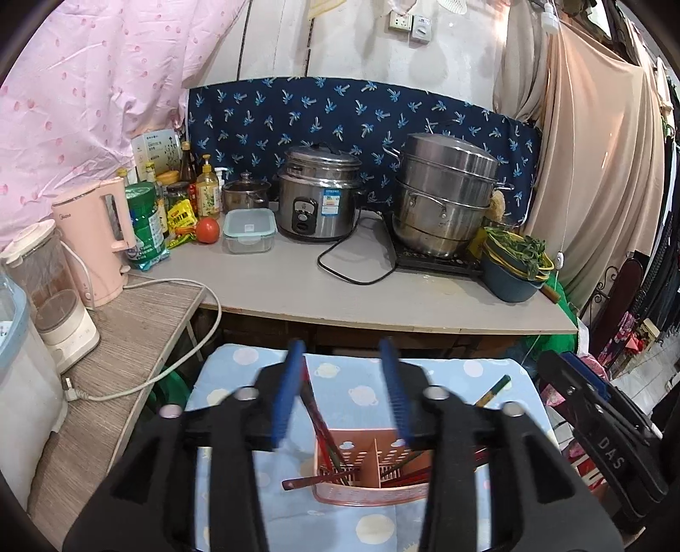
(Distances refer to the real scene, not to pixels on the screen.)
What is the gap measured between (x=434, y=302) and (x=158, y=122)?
1082 mm

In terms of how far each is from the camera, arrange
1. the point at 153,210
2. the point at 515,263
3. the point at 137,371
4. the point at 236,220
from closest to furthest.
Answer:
1. the point at 137,371
2. the point at 153,210
3. the point at 515,263
4. the point at 236,220

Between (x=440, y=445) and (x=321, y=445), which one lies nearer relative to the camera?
(x=440, y=445)

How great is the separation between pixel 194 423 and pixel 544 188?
1.168 metres

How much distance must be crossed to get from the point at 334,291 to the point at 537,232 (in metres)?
0.907

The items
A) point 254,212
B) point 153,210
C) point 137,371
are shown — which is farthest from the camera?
point 254,212

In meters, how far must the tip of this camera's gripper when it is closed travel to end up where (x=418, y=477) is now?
0.212

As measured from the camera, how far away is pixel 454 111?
2.501 feet

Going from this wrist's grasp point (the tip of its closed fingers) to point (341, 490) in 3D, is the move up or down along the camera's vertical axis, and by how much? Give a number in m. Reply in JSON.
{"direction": "down", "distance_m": 0.166}

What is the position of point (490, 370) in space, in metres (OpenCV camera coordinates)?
(0.317, 0.203, 0.464)

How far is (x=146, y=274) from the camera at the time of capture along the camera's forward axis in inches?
20.77

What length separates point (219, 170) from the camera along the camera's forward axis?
845 millimetres

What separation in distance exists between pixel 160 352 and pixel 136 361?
0.050 m

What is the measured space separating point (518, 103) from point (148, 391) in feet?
4.676

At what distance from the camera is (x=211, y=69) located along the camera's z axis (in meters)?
0.736

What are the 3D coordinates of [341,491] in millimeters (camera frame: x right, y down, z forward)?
(0, 209, 188)

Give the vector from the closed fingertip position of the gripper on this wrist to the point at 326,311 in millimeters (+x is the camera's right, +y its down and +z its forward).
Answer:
(-30, 39, 399)

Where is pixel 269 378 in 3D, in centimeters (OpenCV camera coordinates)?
(-2.7, 3.8, 8.9)

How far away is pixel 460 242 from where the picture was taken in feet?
2.212

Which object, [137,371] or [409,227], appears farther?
[409,227]

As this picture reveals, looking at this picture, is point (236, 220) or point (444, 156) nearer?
point (444, 156)

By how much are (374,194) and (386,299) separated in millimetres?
565

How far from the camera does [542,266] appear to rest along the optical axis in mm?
556

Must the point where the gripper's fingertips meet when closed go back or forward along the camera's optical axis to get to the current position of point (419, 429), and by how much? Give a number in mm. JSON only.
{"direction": "back", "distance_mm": 65}

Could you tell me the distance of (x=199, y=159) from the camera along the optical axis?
2.886ft

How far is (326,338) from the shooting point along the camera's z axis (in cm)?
57.6

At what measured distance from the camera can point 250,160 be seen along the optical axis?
3.021 ft
